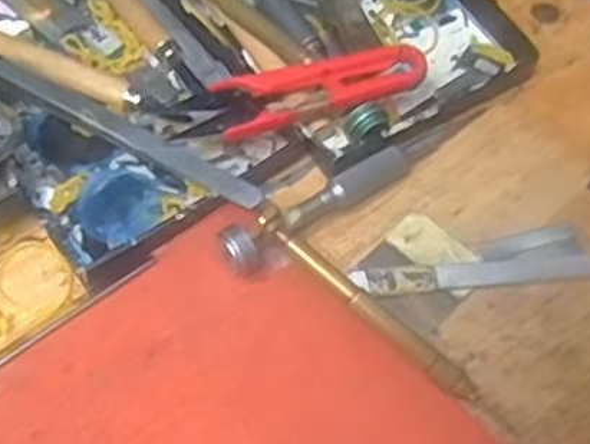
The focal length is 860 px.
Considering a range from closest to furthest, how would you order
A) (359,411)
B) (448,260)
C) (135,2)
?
(359,411) → (448,260) → (135,2)

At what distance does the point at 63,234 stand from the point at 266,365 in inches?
3.50

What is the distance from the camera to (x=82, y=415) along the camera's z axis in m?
0.279

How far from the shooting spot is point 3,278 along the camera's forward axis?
30.7cm

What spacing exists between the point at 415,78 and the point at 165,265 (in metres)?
0.118

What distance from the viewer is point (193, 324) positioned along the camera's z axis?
29.7 cm

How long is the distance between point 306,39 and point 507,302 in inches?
5.13

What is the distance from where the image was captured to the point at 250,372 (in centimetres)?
28.8

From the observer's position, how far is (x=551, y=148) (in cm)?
34.4

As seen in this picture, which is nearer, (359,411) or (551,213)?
(359,411)

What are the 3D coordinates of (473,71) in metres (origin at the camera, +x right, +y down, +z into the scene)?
(0.075, -0.063, 0.359)

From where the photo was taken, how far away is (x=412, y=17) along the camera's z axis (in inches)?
14.64

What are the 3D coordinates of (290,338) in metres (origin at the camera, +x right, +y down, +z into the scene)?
(-0.001, 0.039, 0.293)

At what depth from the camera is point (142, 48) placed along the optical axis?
13.67 inches

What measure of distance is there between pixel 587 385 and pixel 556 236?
0.058 metres

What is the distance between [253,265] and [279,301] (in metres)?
0.016

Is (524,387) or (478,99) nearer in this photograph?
(524,387)

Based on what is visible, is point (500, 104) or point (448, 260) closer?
point (448, 260)

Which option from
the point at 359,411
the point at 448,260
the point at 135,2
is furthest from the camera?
the point at 135,2

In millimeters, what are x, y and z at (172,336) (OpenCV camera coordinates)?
(-42, 39, 295)

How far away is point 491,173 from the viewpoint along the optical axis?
0.338m

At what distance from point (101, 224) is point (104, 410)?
69mm

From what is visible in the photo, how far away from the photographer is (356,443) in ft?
0.905
